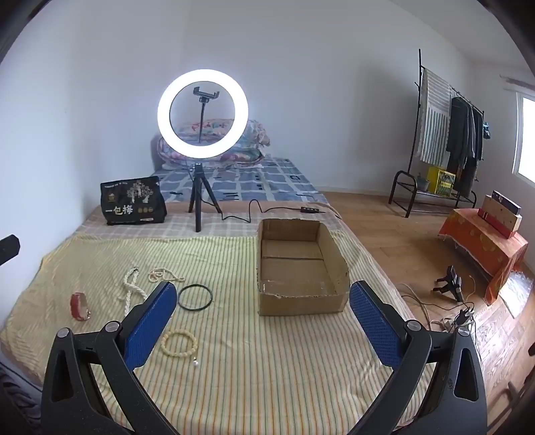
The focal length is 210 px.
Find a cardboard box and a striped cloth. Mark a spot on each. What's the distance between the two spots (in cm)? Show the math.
Cardboard box: pixel (303, 274), depth ≈ 44.1 cm
Striped cloth: pixel (430, 141), depth ≈ 134.8 cm
Gap across the image ≈ 172.3 cm
Depth gap = 134.8 − 44.1 = 90.7 cm
Total distance = √(gap across the image² + depth gap²) = √(172.3² + 90.7²) = 194.7 cm
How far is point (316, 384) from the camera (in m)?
0.226
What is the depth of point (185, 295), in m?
0.371
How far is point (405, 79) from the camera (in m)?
1.385
